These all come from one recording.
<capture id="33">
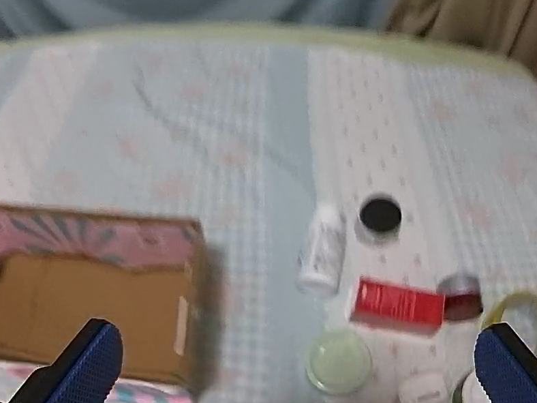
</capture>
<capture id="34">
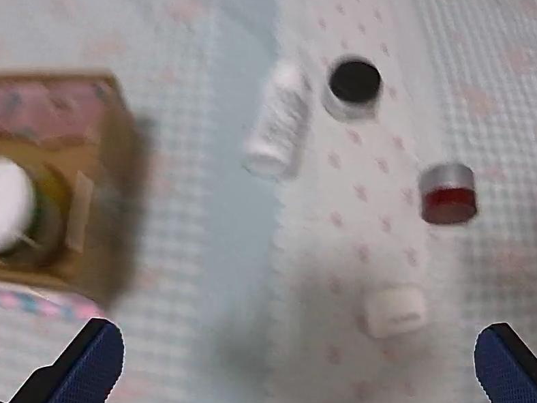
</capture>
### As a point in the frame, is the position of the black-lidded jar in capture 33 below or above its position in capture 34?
below

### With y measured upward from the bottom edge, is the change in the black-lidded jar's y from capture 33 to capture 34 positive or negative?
positive

